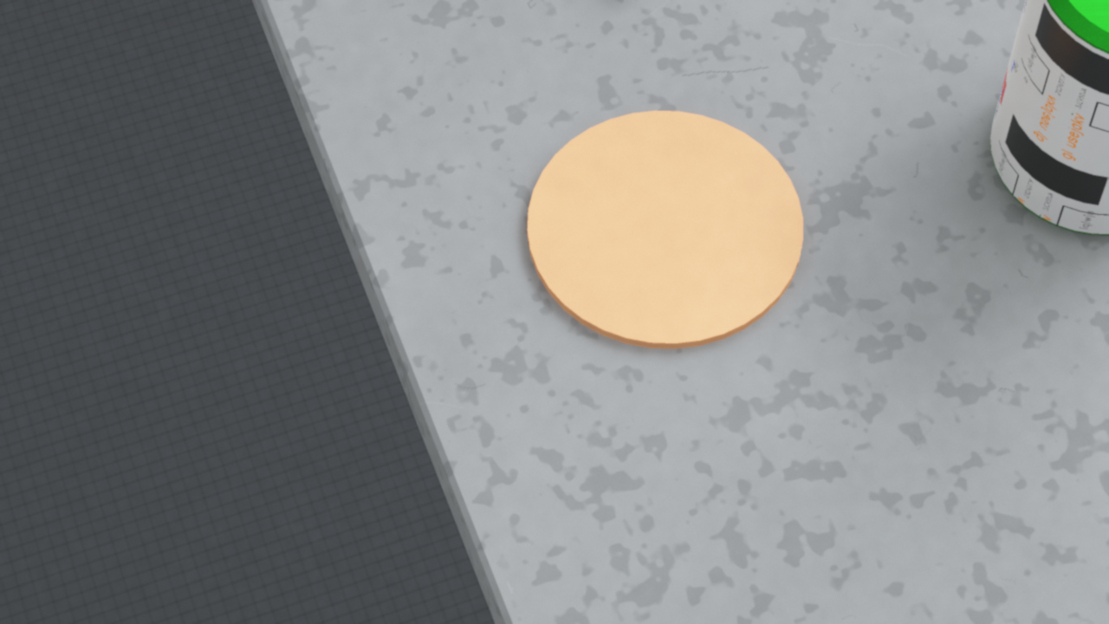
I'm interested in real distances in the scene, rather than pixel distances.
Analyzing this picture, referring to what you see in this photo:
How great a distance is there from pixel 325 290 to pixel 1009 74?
3.682 ft

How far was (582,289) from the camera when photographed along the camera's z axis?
0.842 m

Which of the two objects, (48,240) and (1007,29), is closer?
(1007,29)

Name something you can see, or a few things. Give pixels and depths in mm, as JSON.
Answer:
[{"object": "coaster", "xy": [664, 230], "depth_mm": 854}]

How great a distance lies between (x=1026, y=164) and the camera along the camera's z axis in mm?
841

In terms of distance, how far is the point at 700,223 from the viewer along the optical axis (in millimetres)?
856

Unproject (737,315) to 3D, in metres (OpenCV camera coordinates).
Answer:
(0.064, 0.001, 0.836)

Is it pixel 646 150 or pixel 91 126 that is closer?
pixel 646 150

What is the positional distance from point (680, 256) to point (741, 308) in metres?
0.030

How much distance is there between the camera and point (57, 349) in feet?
6.153

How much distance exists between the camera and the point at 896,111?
0.885 metres

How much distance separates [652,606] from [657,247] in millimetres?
136

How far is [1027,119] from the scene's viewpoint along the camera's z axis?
0.825m

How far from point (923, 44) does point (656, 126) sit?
0.357 ft

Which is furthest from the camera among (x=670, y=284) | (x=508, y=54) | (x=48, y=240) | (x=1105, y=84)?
(x=48, y=240)

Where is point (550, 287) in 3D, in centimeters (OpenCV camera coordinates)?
(-0.1, -0.9, 84.2)

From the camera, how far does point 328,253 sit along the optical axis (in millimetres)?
1920

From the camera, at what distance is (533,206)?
85.9 cm
